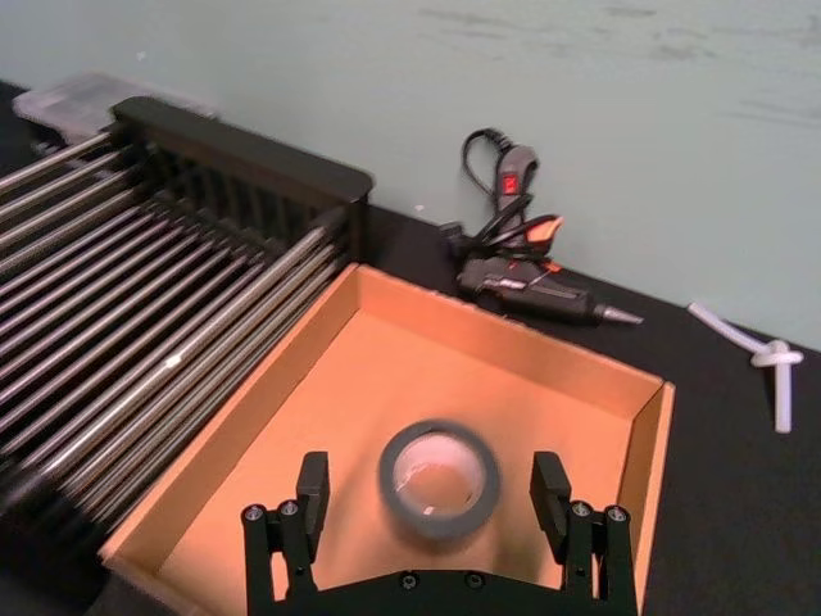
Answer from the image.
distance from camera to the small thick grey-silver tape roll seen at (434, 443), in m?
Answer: 0.260 metres
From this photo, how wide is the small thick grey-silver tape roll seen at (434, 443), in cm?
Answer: 5.9 centimetres
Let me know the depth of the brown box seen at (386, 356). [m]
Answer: 0.325 metres
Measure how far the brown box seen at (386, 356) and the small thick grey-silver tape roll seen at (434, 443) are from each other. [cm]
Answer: 8.1 centimetres
